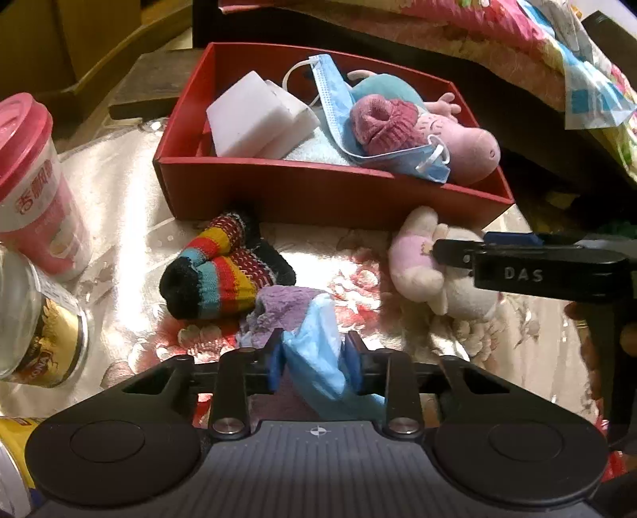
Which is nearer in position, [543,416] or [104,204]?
[543,416]

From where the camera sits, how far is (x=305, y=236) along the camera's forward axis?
239 mm

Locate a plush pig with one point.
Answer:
(466, 147)

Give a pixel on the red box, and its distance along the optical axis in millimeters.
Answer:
(318,191), 201 millimeters

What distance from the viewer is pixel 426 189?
200 millimetres

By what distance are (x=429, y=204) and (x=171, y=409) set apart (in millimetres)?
216

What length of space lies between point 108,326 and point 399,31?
1.692 ft

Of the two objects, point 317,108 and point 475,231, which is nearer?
point 317,108

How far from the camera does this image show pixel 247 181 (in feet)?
0.610

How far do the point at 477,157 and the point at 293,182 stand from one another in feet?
0.472

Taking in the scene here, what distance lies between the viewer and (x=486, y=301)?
7.79 inches

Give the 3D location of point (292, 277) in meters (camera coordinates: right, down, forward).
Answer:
(-0.017, 0.006, 0.199)

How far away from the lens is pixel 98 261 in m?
0.188

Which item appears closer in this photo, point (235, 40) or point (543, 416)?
point (543, 416)

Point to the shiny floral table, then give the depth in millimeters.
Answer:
(350, 274), 234 millimeters

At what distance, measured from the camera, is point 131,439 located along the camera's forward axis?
0.158 feet

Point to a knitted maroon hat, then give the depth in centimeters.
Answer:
[384, 125], 18.9 centimeters

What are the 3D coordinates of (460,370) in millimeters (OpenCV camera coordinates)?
(44, 32, 81)

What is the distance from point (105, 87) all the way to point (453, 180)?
2.861ft

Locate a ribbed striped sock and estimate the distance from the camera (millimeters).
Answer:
[221,279], 166 millimeters

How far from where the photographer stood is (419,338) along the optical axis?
22.6cm

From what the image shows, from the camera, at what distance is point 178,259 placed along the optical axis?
0.154 metres

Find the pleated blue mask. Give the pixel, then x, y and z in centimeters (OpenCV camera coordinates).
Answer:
(316,351), at (-0.1, 3.5, 12.5)
